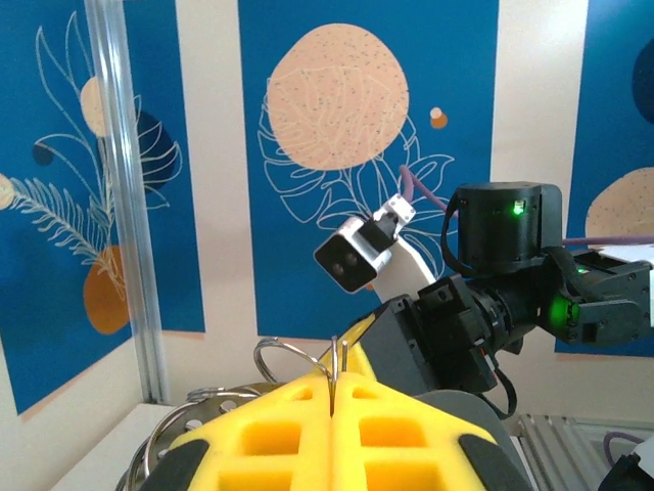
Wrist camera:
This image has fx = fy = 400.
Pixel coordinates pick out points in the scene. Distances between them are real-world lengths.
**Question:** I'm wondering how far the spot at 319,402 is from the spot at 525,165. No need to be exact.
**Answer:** approximately 67 cm

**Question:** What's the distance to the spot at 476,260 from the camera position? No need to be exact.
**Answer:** approximately 29 cm

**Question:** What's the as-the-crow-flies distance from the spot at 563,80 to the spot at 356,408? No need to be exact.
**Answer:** approximately 70 cm

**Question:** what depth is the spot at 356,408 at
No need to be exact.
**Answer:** approximately 7 cm

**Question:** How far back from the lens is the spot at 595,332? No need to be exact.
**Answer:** approximately 28 cm

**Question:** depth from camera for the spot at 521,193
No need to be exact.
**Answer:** approximately 27 cm

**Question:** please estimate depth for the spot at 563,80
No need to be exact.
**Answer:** approximately 61 cm

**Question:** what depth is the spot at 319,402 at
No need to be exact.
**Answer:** approximately 8 cm

